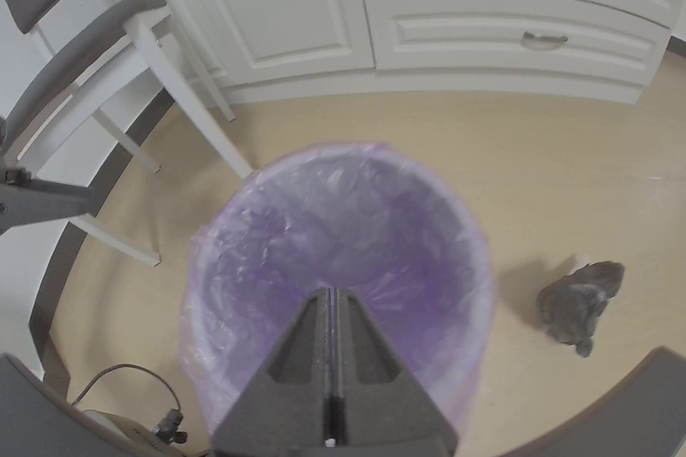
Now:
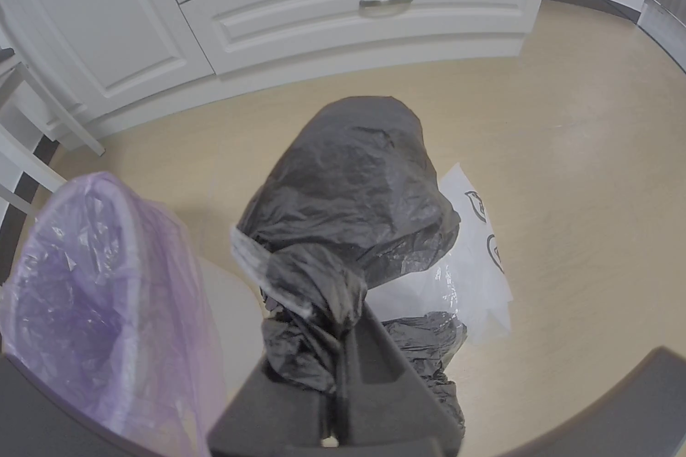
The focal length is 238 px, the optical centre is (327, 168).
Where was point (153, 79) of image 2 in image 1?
[311, 60]
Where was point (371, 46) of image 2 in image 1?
[521, 73]
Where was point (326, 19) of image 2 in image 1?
[492, 41]
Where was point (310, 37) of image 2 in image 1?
[473, 54]
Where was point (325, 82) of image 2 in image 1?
[473, 96]
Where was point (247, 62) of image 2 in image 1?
[409, 64]
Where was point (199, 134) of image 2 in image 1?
[349, 120]
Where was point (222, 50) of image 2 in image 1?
[390, 48]
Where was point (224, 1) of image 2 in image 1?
[407, 5]
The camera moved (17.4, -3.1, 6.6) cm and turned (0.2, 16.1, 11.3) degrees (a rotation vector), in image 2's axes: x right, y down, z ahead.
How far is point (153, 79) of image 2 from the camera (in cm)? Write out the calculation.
In image 1: (311, 60)
Lens distortion: too large to triangulate
Estimated depth ≈ 49.0 cm
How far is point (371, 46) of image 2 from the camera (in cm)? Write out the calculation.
In image 1: (521, 73)
Lens distortion: too large to triangulate
Estimated depth ≈ 49.7 cm
